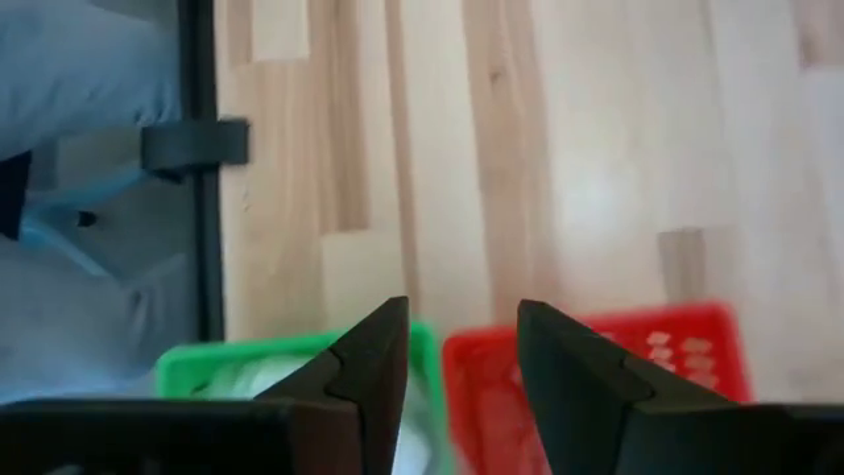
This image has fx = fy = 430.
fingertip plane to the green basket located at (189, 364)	47 mm
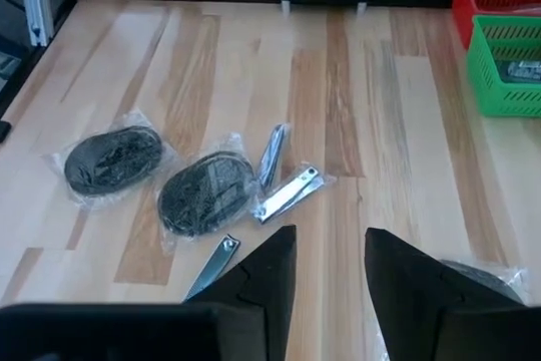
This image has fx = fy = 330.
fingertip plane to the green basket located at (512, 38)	323 mm
